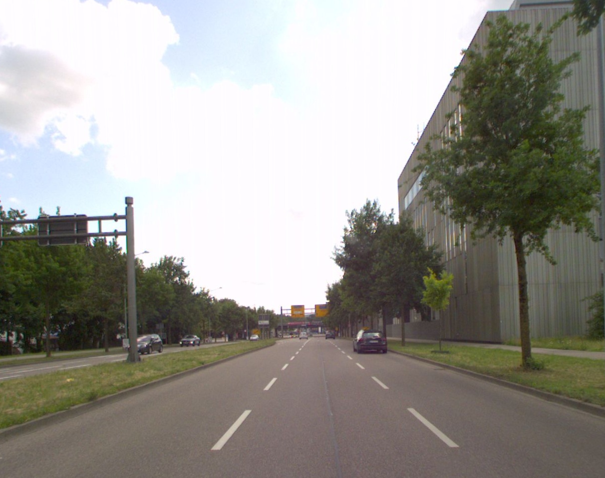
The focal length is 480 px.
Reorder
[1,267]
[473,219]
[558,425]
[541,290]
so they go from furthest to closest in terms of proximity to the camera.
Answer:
[541,290] > [1,267] > [473,219] > [558,425]

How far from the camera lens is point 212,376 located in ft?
48.8

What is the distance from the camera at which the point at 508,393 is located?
1014 cm

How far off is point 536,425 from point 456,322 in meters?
39.0

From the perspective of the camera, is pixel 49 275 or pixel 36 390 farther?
pixel 49 275

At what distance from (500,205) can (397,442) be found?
8806 millimetres

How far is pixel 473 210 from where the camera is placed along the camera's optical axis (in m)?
15.6

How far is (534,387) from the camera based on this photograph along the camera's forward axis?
10.2m

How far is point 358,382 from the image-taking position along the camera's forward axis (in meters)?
12.7

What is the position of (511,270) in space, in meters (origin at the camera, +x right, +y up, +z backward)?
(14.72, -2.24, -33.92)

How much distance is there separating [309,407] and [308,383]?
4.05 meters

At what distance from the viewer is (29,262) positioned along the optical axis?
34.4 meters

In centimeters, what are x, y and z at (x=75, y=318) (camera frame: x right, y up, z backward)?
(-2566, -902, -5441)

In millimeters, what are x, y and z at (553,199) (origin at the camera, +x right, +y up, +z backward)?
(6165, 897, -12162)

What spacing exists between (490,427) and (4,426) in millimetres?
7012

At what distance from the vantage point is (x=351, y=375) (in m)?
14.8

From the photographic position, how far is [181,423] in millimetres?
7399

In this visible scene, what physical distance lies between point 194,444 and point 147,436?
93 centimetres

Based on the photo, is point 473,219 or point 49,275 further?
point 49,275

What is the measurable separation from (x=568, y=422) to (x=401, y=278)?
25.9 meters

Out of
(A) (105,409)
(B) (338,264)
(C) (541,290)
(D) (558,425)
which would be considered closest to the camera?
(D) (558,425)

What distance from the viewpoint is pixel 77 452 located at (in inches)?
224

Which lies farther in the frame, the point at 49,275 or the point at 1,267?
the point at 49,275
